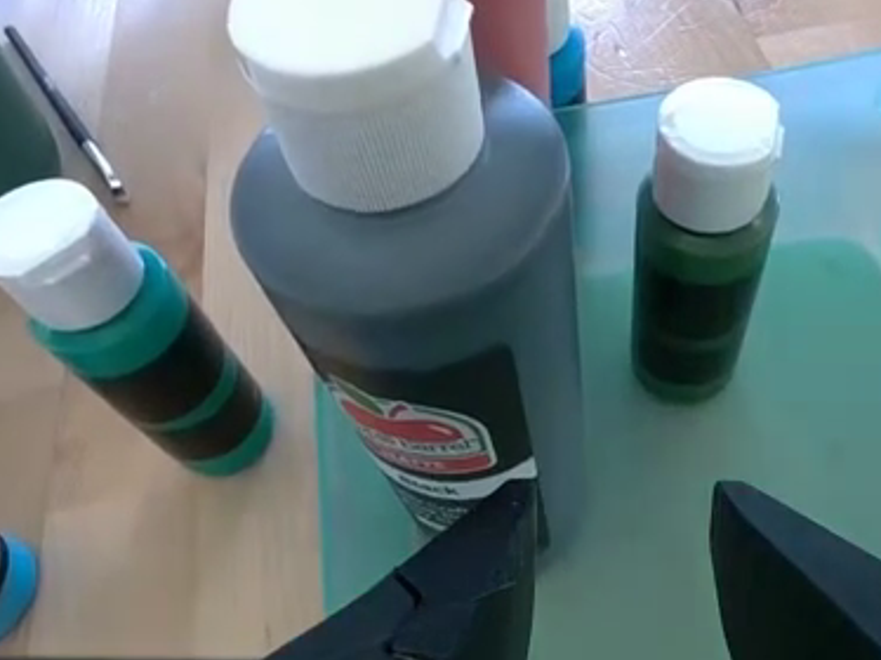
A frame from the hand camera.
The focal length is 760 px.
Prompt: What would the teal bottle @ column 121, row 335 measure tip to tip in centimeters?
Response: 10.0cm

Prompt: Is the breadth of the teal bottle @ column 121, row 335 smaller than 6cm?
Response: yes

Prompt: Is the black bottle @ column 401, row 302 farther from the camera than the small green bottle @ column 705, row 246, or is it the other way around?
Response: the small green bottle

